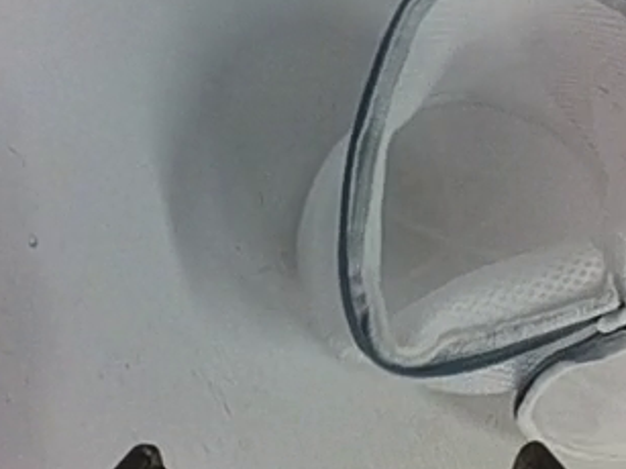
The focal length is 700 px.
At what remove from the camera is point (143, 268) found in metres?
0.30

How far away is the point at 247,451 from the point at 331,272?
0.09 m

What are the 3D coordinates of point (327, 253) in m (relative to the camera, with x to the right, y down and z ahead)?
(0.007, 0.009, 0.337)

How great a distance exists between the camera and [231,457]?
29.2 cm

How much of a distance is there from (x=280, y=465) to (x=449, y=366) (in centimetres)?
11.2

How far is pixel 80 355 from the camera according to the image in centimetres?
27.9

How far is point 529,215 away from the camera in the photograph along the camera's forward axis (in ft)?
1.26

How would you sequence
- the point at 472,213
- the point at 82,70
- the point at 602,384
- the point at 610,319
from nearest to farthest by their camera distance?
the point at 610,319
the point at 602,384
the point at 82,70
the point at 472,213

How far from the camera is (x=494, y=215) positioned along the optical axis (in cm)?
37.7

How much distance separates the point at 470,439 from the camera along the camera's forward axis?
0.34 meters

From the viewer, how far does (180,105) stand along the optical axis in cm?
32.7

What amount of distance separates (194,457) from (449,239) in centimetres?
17.1

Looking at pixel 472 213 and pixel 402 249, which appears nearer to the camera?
pixel 402 249

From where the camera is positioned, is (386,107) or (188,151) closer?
(386,107)

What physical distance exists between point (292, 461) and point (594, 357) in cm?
13.9

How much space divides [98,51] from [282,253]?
131 mm

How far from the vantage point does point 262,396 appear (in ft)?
1.00

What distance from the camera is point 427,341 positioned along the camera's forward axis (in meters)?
0.23

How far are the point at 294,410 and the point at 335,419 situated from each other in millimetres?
20

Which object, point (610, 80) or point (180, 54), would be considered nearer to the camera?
point (610, 80)

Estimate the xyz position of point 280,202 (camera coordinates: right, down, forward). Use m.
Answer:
(-0.016, -0.015, 0.335)

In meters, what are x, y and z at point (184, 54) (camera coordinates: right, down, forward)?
(-0.065, -0.089, 0.336)

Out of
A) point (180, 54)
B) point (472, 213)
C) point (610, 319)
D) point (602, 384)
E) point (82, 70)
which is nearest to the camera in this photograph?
point (610, 319)
